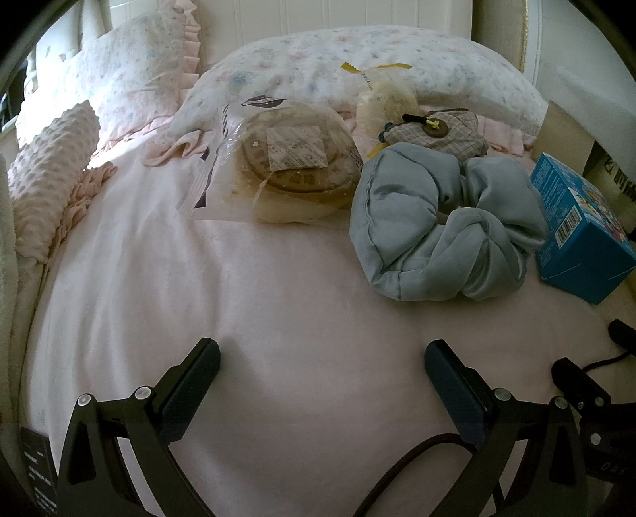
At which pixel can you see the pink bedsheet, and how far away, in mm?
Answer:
[246, 302], 114 millimeters
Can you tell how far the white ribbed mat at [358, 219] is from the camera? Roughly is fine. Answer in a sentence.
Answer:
The camera can't see the white ribbed mat from here.
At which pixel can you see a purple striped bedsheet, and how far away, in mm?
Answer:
I can't tell, because I don't see any purple striped bedsheet.
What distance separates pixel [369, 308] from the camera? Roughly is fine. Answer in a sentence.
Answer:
It's 111 millimeters away.
